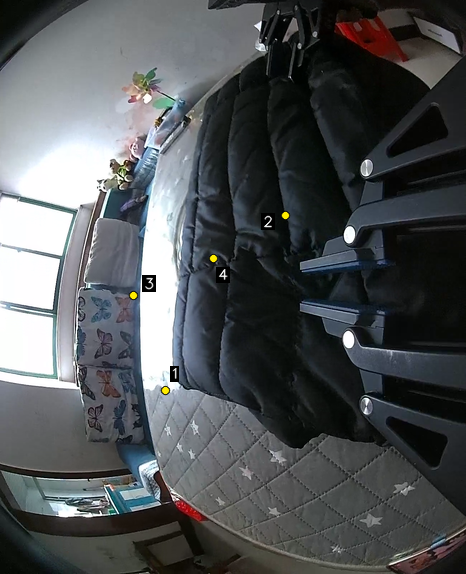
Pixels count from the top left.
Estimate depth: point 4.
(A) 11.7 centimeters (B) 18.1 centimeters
B
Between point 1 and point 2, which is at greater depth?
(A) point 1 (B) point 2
A
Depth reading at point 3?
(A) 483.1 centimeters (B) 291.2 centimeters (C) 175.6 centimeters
C
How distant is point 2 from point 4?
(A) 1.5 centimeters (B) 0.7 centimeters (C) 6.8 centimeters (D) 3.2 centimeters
C
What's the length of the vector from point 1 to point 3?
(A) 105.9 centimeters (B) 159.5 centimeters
B
